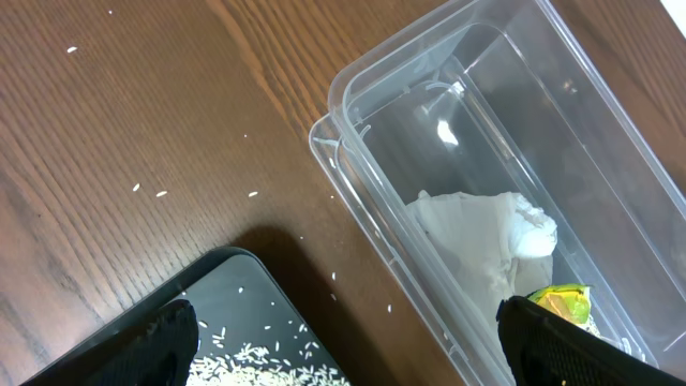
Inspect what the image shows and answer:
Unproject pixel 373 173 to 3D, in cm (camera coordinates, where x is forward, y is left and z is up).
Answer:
(17.0, -1.4, 1.0)

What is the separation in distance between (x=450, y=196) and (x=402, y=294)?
3.34 inches

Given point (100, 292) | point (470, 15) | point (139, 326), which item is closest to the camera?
point (139, 326)

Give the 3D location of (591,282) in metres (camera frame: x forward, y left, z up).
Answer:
(0.291, -0.208, -0.075)

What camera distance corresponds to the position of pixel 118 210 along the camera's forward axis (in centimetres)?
25.4

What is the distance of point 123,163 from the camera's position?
0.257 meters

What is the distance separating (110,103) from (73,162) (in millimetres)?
51

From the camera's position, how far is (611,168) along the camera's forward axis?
0.989ft

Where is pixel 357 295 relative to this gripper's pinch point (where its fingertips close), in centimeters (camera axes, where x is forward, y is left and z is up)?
(17.4, -1.0, -4.5)

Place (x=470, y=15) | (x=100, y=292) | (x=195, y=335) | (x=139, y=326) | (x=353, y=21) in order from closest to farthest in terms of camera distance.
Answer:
(x=139, y=326) → (x=195, y=335) → (x=470, y=15) → (x=100, y=292) → (x=353, y=21)

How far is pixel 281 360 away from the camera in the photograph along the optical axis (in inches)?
10.11

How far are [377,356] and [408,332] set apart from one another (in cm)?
3.0

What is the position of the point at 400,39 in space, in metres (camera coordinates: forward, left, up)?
(0.186, -0.030, 0.083)

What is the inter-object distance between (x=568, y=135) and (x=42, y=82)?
0.421 metres

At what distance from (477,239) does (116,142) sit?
0.276 m

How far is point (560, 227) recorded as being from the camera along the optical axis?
292 mm

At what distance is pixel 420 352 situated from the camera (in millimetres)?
271

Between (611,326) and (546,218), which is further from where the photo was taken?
(611,326)

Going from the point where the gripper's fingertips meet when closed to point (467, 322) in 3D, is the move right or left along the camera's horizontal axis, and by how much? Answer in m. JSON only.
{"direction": "right", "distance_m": 0.068}

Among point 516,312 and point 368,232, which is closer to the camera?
point 516,312

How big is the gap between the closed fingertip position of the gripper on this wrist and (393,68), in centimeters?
14.3

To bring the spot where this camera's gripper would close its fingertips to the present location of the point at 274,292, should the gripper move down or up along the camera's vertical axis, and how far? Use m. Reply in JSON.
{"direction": "down", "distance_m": 0.040}

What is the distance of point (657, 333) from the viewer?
29.5 cm

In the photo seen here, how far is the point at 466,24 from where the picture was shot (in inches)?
8.33

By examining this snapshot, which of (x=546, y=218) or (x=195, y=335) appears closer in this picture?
(x=195, y=335)

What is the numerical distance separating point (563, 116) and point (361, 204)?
19.3 centimetres

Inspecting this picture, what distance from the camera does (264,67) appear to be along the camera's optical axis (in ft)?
0.899
